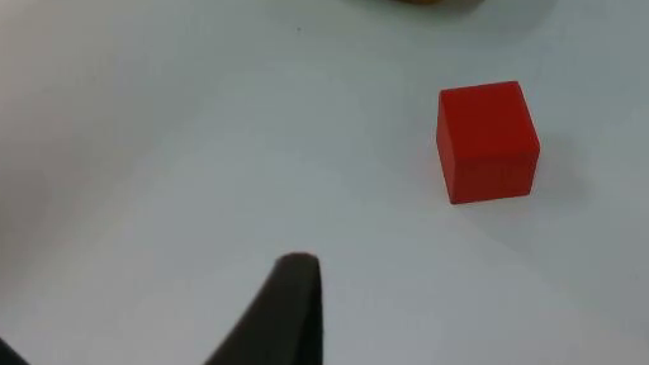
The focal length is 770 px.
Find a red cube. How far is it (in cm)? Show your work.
Location: (487, 133)
Edge pixels: (480, 85), (495, 198)
Apparent span = sqrt((495 - 480)**2 + (198 - 85)**2) = 114 px
Actual span ~ 6.7 cm
Depth = focal length * actual span / apparent span = 770 * 6.7 / 114 = 45.3 cm
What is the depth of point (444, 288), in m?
0.422
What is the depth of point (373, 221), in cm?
45.1
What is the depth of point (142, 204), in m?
0.464
